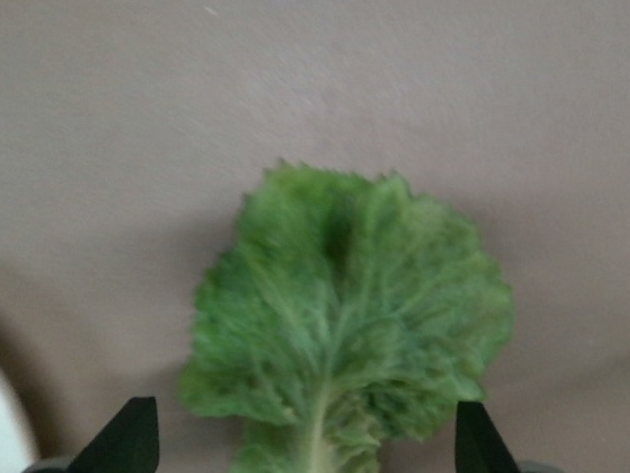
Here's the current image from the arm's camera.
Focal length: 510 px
The spot at <299, 432> appears at a camera distance of 19.5 cm.
In this image, the depth of the lettuce leaf at <343, 313> is roughly 19.0 cm.
The camera sees the spot at <311, 382> at a depth of 19.2 cm.
From the lens, the spot at <361, 231> is about 19.1 cm away.
The z-distance from the camera to the spot at <201, 142> is 20.1 cm.
The estimated depth of the spot at <179, 285> from the camera is 20.9 cm.
